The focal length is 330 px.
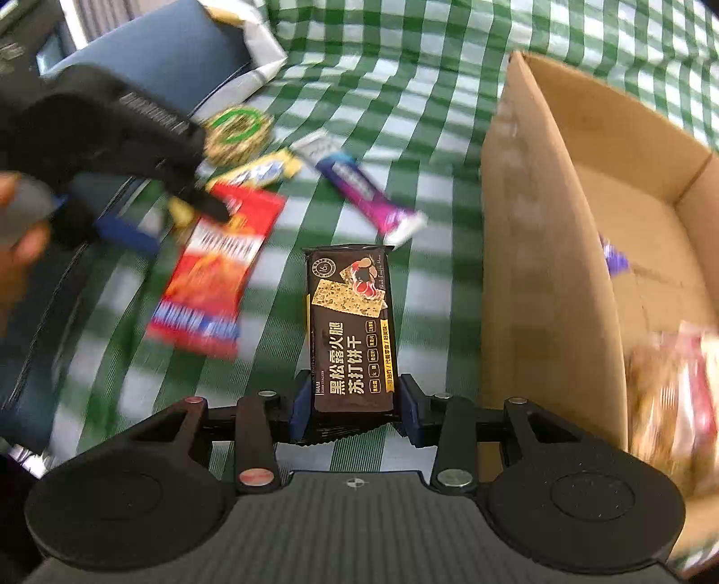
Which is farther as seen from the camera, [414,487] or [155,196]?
[155,196]

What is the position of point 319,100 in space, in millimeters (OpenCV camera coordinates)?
(-44, -242, 352)

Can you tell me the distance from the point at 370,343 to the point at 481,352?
4.21 inches

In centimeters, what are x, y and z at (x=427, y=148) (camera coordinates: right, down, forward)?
(7.4, -15.8, 31.8)

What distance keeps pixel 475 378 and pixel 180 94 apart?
403 mm

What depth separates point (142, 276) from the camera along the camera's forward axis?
0.733 feet

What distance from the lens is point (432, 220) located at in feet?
0.90

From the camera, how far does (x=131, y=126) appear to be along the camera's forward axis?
9.3 centimetres

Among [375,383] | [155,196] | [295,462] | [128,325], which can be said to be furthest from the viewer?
[155,196]

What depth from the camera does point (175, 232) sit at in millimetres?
258

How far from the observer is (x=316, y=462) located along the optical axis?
0.587ft

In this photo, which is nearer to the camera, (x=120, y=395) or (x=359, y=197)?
(x=120, y=395)

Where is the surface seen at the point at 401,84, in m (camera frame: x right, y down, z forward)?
(0.060, -0.290, 0.380)

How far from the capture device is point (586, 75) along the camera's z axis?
0.649ft

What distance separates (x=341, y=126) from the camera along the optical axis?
0.33 m

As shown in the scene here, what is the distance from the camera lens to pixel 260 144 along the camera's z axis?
29.9 cm

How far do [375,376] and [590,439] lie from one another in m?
0.09

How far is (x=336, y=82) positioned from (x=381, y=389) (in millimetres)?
412

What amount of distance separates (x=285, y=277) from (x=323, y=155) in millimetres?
135

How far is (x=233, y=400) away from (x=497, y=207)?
0.23 m

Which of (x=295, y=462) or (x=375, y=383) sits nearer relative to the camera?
(x=375, y=383)

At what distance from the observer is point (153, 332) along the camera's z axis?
8.31 inches

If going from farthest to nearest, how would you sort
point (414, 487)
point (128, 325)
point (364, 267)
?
point (128, 325) → point (364, 267) → point (414, 487)
